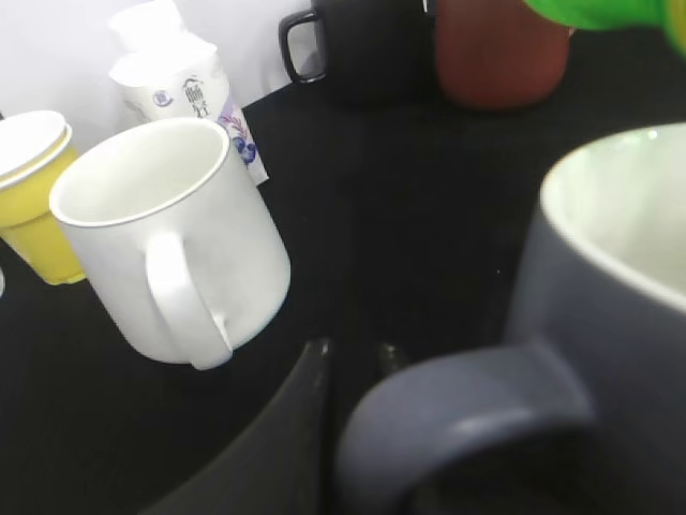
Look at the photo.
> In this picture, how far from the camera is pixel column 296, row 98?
44.1 cm
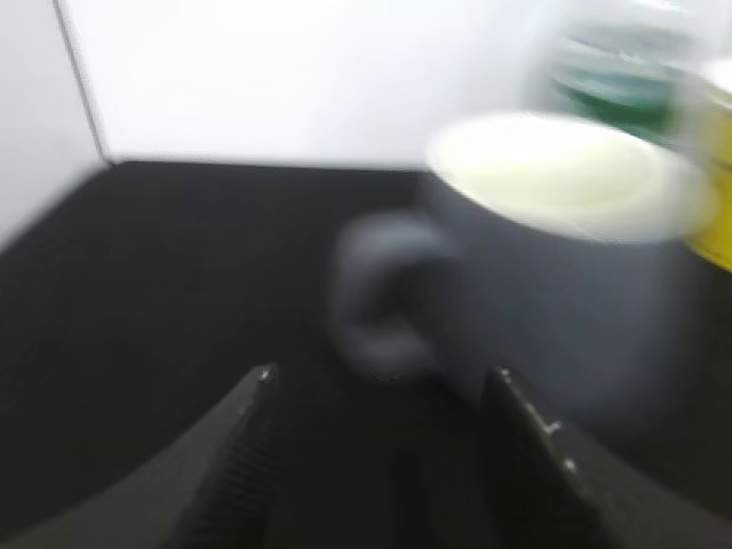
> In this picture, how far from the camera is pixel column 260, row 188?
33.5 cm
